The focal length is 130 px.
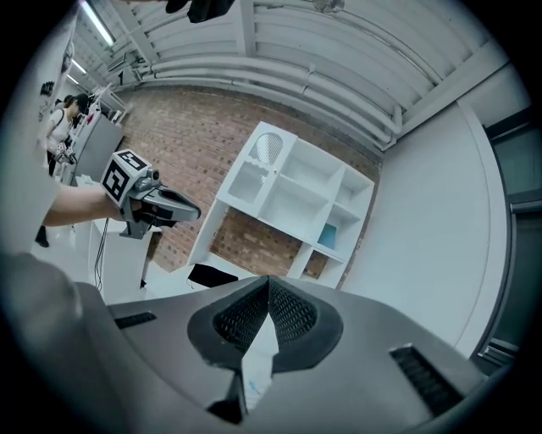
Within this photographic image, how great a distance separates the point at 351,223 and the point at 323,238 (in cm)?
25.0

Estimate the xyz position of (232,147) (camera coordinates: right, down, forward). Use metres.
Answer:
(-0.377, -0.664, 1.141)

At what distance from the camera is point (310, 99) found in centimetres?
101.2

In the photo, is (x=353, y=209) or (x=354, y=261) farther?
(x=354, y=261)

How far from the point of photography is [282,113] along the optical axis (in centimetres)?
118.9

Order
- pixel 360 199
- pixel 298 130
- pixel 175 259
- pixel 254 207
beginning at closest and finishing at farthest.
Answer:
pixel 254 207 < pixel 360 199 < pixel 175 259 < pixel 298 130

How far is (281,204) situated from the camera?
104.5 centimetres

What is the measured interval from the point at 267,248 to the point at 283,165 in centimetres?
68.9

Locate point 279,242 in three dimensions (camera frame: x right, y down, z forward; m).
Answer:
(0.070, 0.236, 1.097)

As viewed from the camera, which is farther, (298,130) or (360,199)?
(298,130)

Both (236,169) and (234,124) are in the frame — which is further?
(234,124)

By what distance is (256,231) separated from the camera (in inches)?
43.18

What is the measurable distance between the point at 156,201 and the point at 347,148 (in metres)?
1.604

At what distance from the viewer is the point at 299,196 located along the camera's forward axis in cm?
103.1

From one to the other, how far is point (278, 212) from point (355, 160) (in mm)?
1031

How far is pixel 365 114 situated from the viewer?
0.903 metres

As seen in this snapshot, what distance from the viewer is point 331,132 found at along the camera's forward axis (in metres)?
1.193

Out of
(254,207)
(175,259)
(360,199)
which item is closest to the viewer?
(254,207)

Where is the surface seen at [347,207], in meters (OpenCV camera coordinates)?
(0.690, -0.069, 1.051)

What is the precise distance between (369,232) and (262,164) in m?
1.160

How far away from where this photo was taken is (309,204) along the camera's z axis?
3.449 feet

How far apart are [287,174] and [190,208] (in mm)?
956

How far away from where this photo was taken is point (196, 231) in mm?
1082
